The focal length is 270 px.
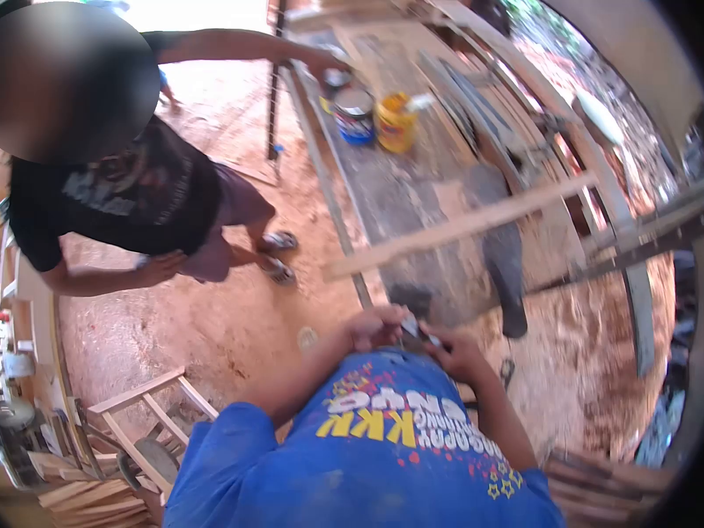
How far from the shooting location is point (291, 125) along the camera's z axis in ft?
4.964

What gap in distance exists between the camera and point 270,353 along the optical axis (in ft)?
4.452

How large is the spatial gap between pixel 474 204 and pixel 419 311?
0.287 meters

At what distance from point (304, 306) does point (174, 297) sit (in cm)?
85.8

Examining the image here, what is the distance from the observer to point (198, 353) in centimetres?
138.2

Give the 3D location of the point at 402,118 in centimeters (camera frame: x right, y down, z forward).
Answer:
(12.4, -33.1, 54.9)

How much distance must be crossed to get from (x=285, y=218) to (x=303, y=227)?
0.127m

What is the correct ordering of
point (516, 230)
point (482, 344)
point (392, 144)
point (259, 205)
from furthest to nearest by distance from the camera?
point (482, 344) > point (259, 205) > point (392, 144) > point (516, 230)

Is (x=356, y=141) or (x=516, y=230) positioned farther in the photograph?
(x=356, y=141)

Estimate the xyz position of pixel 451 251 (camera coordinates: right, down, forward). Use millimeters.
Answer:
(236, -27, 611)

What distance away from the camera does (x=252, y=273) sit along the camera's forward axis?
1.425 metres

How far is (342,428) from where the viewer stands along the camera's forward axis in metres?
0.238

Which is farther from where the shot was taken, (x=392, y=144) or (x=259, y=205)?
(x=259, y=205)

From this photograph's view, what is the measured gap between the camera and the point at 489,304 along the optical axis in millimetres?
580

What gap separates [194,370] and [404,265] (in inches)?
56.12

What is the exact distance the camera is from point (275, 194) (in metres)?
1.557

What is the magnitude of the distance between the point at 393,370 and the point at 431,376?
6.2cm

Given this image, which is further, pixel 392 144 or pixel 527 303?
pixel 527 303

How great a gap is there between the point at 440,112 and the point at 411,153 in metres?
0.190

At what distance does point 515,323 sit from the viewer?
0.522m

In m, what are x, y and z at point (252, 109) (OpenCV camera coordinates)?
(-0.719, -1.158, 1.679)

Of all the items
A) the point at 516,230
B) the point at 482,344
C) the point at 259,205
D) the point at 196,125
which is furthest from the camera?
the point at 196,125

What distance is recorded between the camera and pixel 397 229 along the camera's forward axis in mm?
624
